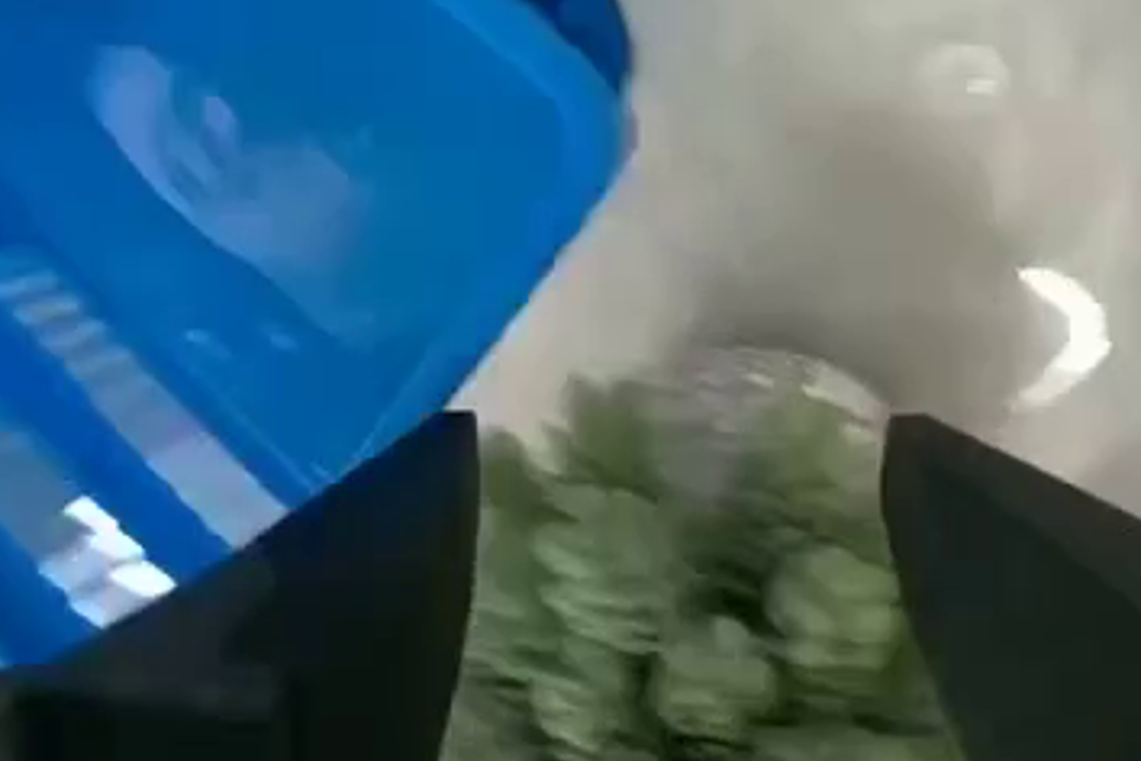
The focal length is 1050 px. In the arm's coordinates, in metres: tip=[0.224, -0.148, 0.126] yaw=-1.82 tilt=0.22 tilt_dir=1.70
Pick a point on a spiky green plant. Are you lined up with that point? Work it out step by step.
Spiky green plant: at (678, 585)
Spot straight below the gripper: (763, 105)
Gap right in the picture ~ -0.005 m
Gap up in the picture ~ -0.047 m
Picture right, in the arm's axes = (cos(yaw), sin(yaw)) = (cos(-1.82), sin(-1.82)) = (-0.247, -0.969)
Picture up, in the arm's axes = (-sin(yaw), cos(yaw)) = (0.969, -0.247)
Move = gap right * picture right + gap up * picture up = -0.005 * (-0.247, -0.969) + (-0.047) * (0.969, -0.247) = (-0.044, 0.016) m
Goal = tip + move = (0.224, -0.148) + (-0.044, 0.016) = (0.180, -0.132) m
Length of the move = sqrt((-0.044)**2 + 0.016**2) = 0.047 m
Lined up (within 0.02 m)? 0.047 >= 0.02, so no
